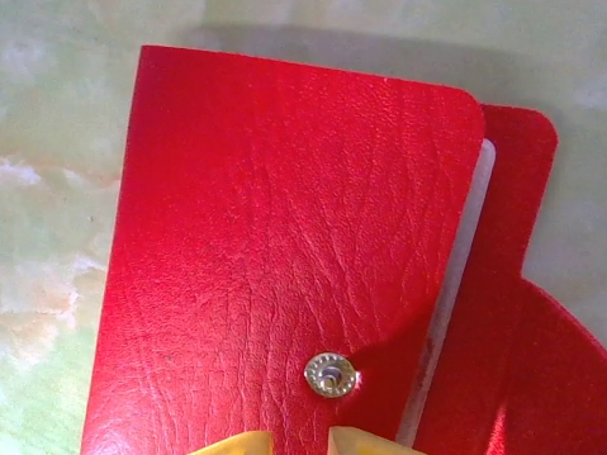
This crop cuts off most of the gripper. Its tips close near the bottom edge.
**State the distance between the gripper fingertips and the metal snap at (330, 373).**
about 0.017 m

